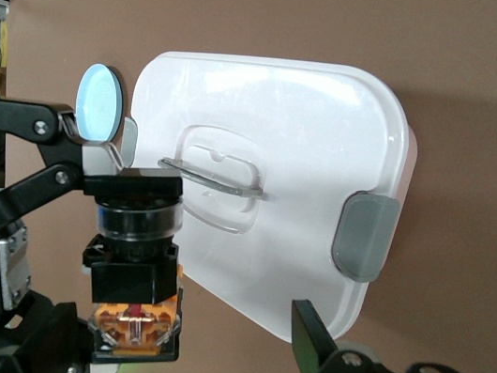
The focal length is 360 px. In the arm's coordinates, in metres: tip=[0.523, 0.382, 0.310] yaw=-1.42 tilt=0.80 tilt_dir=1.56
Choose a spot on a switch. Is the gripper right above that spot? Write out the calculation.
Switch: at (133, 258)
Where the gripper would land: (184, 307)
Gap right in the image ≈ 0.002 m
Gap up in the image ≈ 0.027 m
Image right, in the arm's axes = (cos(yaw), sin(yaw)) = (cos(-1.42), sin(-1.42)) = (0.150, -0.989)
Image up, in the arm's axes = (-sin(yaw), cos(yaw)) = (0.989, 0.150)
Move = gap right · image right + gap up · image up = 0.002 · (0.150, -0.989) + 0.027 · (0.989, 0.150) = (0.027, 0.002) m
Target = tip + move = (0.523, 0.382) + (0.027, 0.002) = (0.550, 0.384) m
Length of the move = √(0.027² + 0.002²) = 0.027 m
Lined up (within 0.02 m)? 0.027 ≥ 0.02, so no
